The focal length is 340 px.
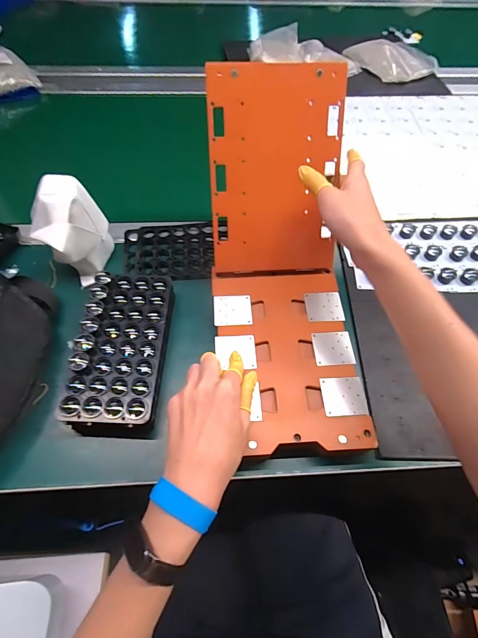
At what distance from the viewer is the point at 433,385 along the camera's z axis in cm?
29.9

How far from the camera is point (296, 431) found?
368 mm

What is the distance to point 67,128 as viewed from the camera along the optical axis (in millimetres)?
832

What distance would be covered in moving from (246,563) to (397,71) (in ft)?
3.281

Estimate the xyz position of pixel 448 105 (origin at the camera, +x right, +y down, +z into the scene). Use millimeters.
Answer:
(452, -460, 738)

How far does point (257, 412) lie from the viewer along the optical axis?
0.376 m

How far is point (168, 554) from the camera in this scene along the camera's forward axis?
0.885 feet

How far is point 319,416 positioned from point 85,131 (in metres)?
0.882

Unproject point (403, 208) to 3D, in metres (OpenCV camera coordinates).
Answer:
(0.287, -0.193, 0.598)

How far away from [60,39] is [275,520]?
55.68 inches

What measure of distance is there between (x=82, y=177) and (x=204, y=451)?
0.893 m

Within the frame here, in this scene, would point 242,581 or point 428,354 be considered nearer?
point 428,354

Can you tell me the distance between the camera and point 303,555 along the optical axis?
1.432 feet

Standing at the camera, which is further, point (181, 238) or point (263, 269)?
point (181, 238)

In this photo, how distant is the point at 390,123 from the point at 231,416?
696 millimetres

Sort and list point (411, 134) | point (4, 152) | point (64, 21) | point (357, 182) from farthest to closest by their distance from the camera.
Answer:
point (64, 21)
point (4, 152)
point (411, 134)
point (357, 182)

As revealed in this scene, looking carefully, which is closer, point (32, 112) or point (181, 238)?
point (181, 238)

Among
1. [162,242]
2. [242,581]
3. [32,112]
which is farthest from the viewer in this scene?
[32,112]

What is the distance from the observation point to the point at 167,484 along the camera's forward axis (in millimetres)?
290

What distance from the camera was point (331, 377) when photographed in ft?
1.309

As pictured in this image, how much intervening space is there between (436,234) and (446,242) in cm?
2.0

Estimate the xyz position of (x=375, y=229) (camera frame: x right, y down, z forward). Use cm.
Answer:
(13.3, -8.7, 33.4)

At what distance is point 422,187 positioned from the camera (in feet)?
2.033
